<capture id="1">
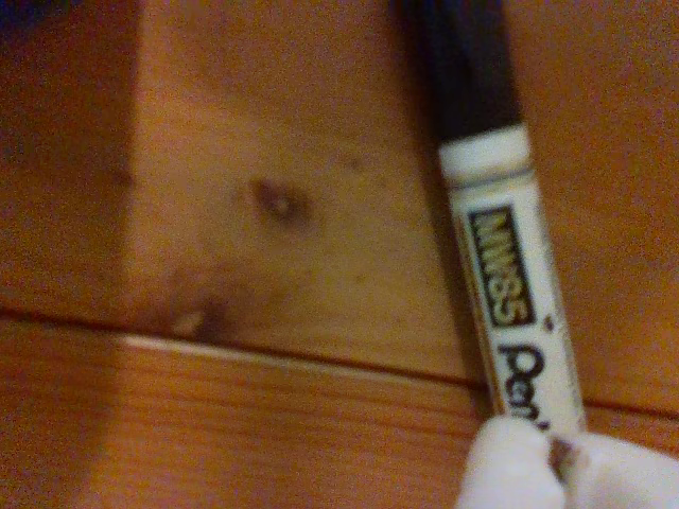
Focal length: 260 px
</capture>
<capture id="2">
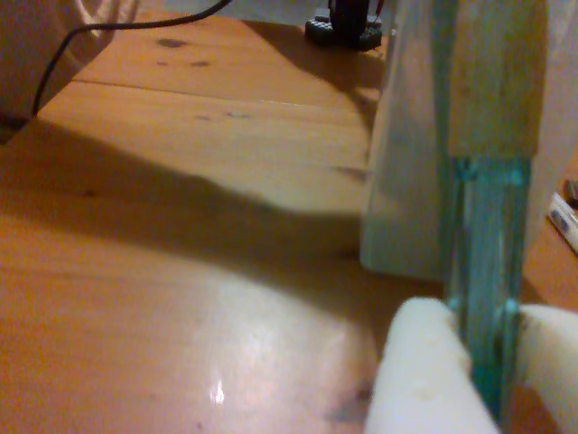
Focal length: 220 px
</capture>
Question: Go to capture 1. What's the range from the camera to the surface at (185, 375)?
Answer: 6.7 centimeters

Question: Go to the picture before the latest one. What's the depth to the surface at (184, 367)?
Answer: 6.7 centimeters

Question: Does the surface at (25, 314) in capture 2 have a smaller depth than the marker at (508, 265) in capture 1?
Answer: nope

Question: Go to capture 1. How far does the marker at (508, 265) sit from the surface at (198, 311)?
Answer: 7.9 centimeters

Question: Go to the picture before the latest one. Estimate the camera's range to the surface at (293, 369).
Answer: 7.0 centimeters

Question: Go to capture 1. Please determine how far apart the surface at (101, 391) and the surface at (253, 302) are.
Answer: 4.4 centimeters

